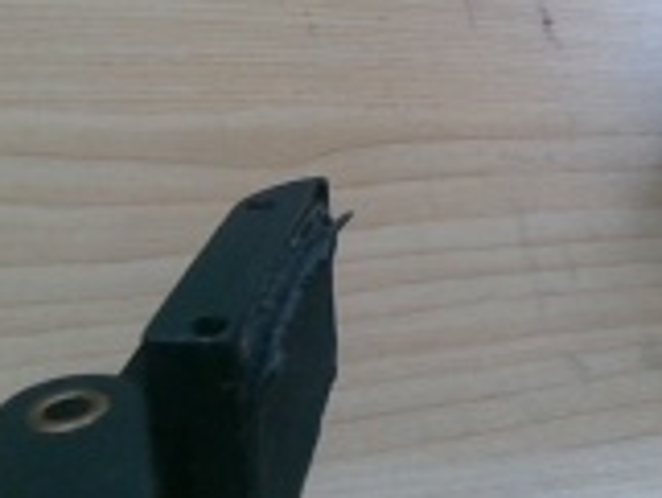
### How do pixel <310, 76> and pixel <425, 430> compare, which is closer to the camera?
pixel <425, 430>

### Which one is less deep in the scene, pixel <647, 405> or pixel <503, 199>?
pixel <647, 405>

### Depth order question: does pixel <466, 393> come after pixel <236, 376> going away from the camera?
Yes.

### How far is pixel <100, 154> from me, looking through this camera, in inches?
7.7

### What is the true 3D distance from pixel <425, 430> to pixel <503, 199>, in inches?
2.3

